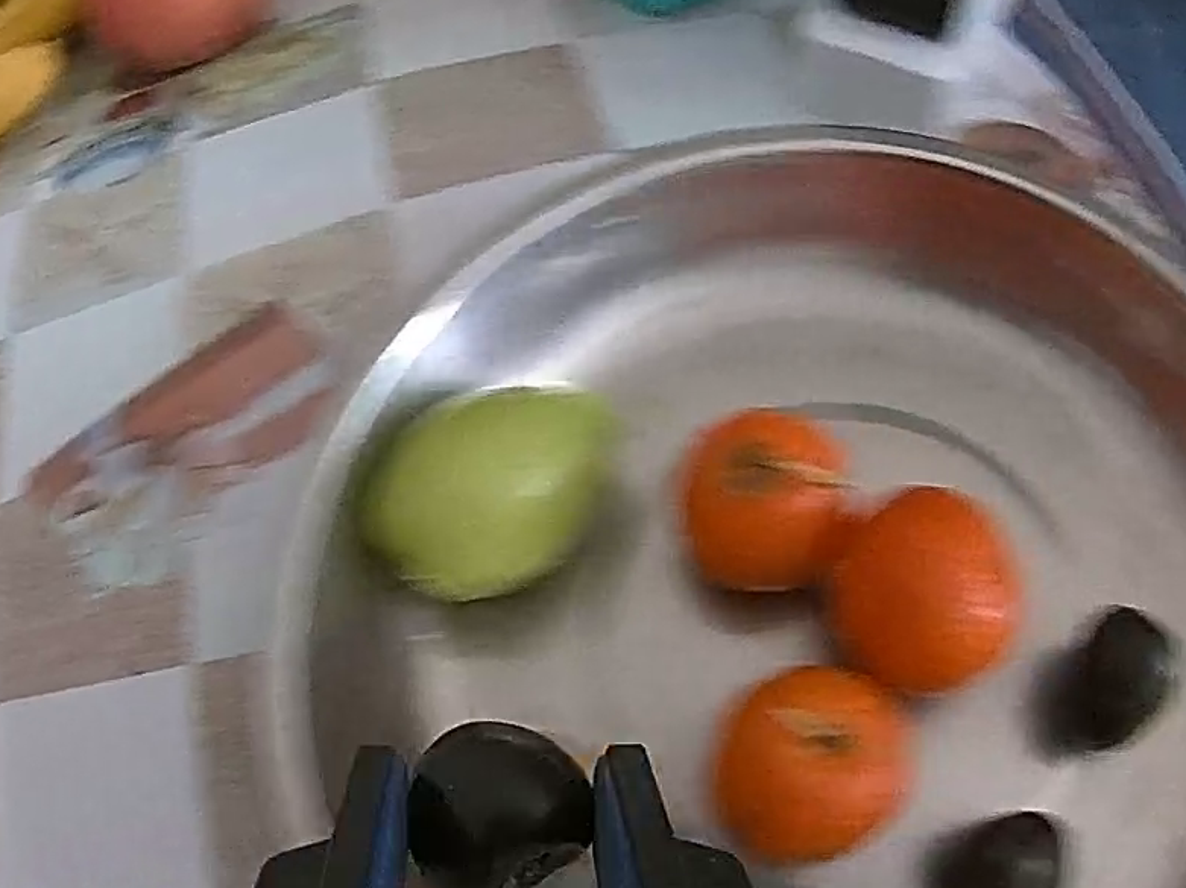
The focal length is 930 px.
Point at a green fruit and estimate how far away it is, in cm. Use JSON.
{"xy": [480, 495], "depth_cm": 18.1}
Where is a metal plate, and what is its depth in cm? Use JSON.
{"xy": [987, 343], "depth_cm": 20.4}
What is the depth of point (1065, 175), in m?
0.22
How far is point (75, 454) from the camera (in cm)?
24.8
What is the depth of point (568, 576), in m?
0.20
